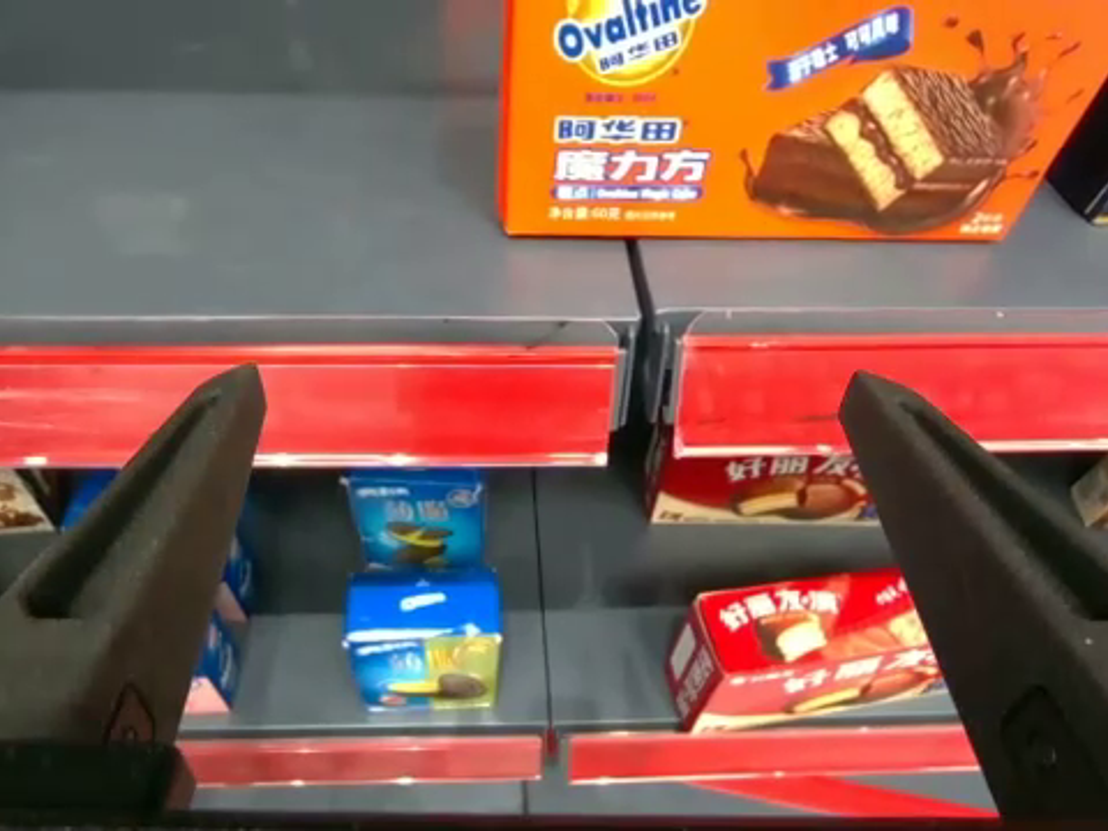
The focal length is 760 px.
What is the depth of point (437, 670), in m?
0.519
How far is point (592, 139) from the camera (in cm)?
23.7
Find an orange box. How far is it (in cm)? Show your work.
Position in the image: (785, 116)
Endpoints: (502, 121), (1076, 121)
Apparent span = 1076 − 502 = 574 px
True span ≈ 17.9 cm
Depth = focal length × true span ÷ apparent span = 760 × 17.9 ÷ 574 = 23.7 cm
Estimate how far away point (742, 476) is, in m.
0.629
